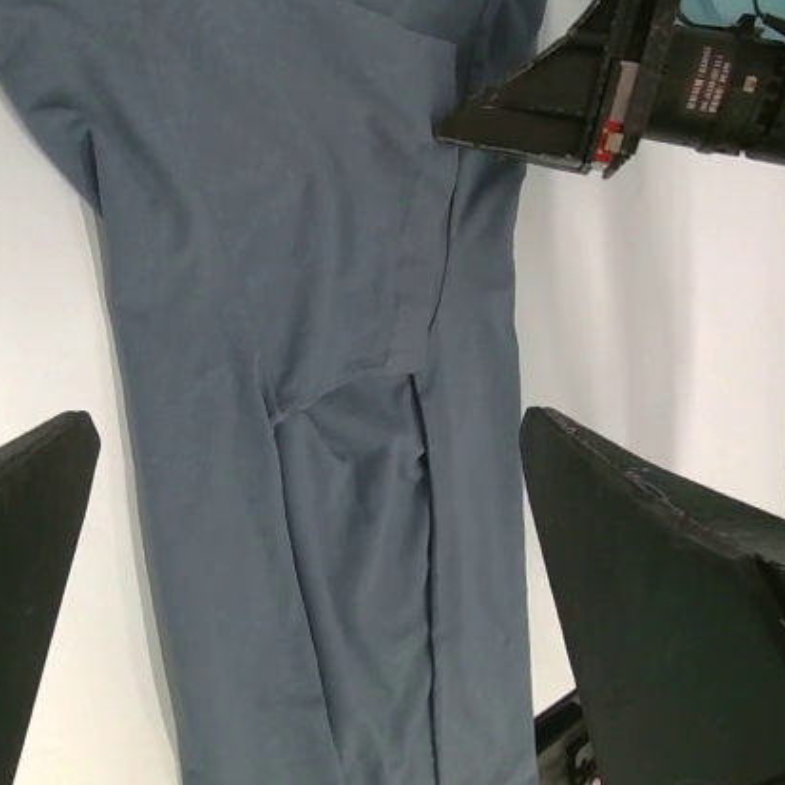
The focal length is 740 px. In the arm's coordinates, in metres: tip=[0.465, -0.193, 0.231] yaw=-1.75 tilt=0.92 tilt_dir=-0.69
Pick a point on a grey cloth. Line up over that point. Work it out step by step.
Grey cloth: pixel (236, 95)
Going straight down, the gripper lands at: (48, 324)
Error right in the picture: about 0.090 m
Error up in the picture: about 0.105 m
Picture right, in the arm's axes = (cos(yaw), sin(yaw)) = (cos(-1.75), sin(-1.75)) = (-0.178, -0.984)
Picture up, in the arm's axes = (-sin(yaw), cos(yaw)) = (0.984, -0.178)
Move = error right * picture right + error up * picture up = 0.090 * (-0.178, -0.984) + 0.105 * (0.984, -0.178) = (0.087, -0.107) m
Goal = tip + move = (0.465, -0.193) + (0.087, -0.107) = (0.552, -0.300) m
Distance to move = sqrt(0.087^2 + (-0.107)^2) = 0.138 m
Already lined up (within 0.02 m)? 0.138 >= 0.02, so no
